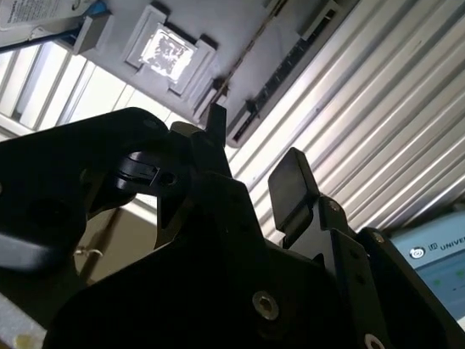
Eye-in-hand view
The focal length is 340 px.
the square silver processor @ (x=167, y=55), width
(in centimetres) Leave out the unit. 3.7
